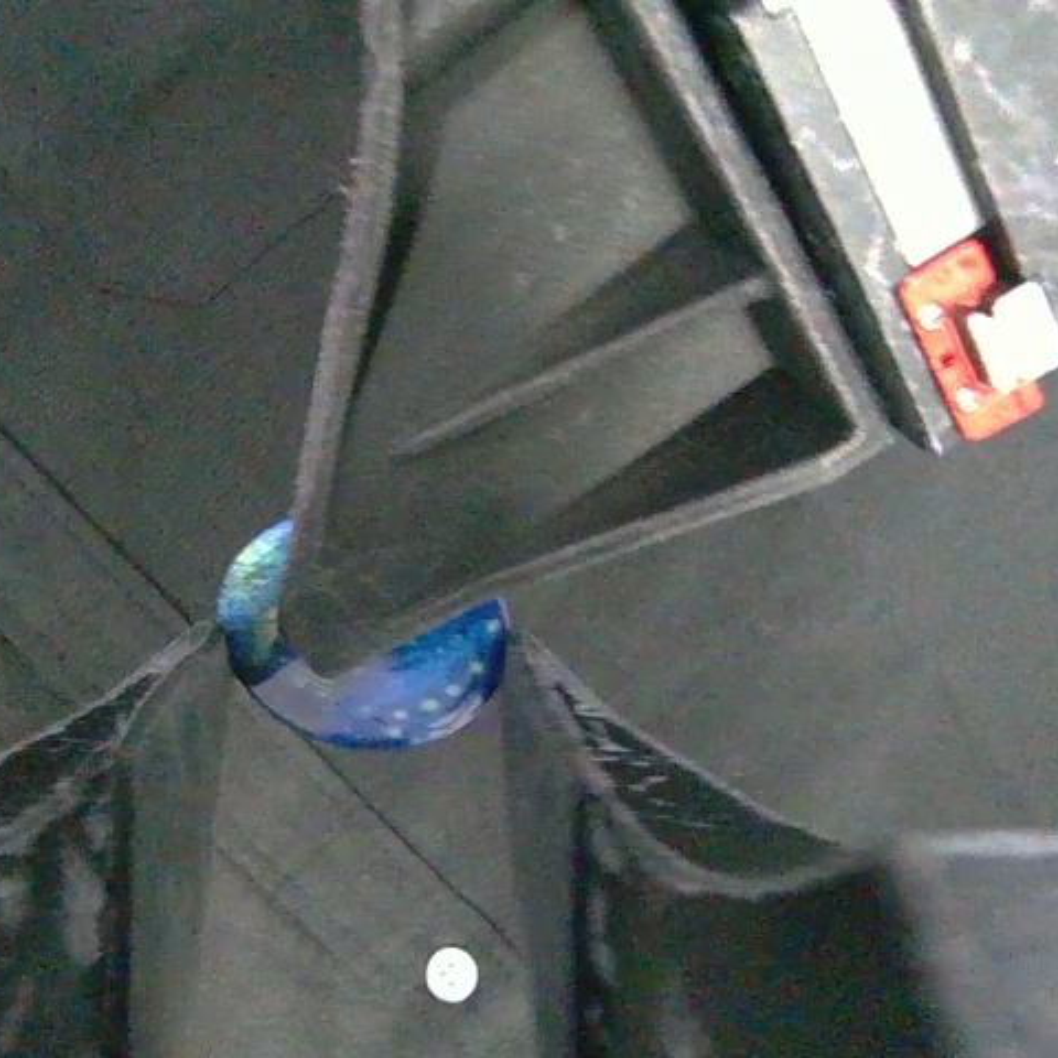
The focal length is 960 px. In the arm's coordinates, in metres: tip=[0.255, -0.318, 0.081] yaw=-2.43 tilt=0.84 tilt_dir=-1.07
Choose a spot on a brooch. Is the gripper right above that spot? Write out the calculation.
Brooch: pixel (402, 679)
Going straight down, the gripper lands at: (317, 594)
Gap right in the picture: about 0.002 m
Gap up in the picture: about -0.003 m
Picture right, in the arm's axes = (cos(yaw), sin(yaw)) = (cos(-2.43), sin(-2.43)) = (-0.757, -0.653)
Picture up, in the arm's axes = (-sin(yaw), cos(yaw)) = (0.653, -0.757)
Move = gap right * picture right + gap up * picture up = 0.002 * (-0.757, -0.653) + (-0.003) * (0.653, -0.757) = (-0.003, 0.001) m
Goal = tip + move = (0.255, -0.318) + (-0.003, 0.001) = (0.252, -0.317) m
Length of the move = sqrt((-0.003)^2 + 0.001^2) = 0.003 m
Lined up (within 0.02 m)? 0.003 < 0.02, so yes
